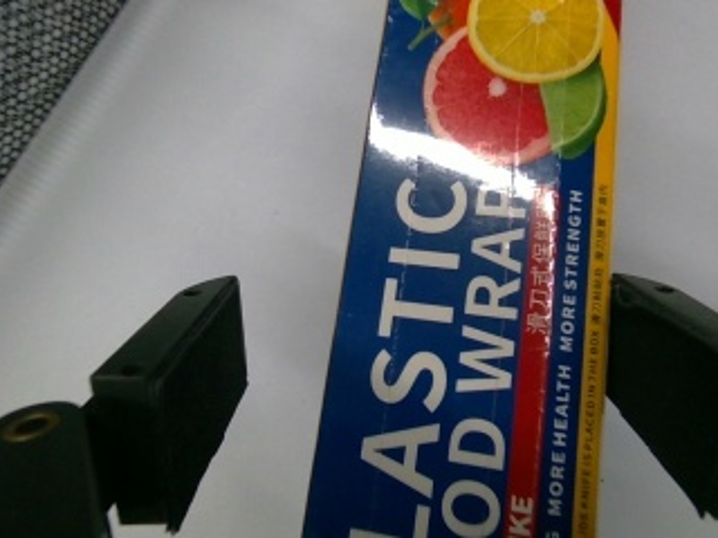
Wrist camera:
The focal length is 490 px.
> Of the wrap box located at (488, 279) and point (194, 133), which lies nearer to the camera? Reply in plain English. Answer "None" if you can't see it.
The nearer to the camera, of the wrap box located at (488, 279) and point (194, 133), is the wrap box located at (488, 279).
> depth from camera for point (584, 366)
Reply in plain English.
In camera coordinates, point (584, 366) has a depth of 3.5 in.
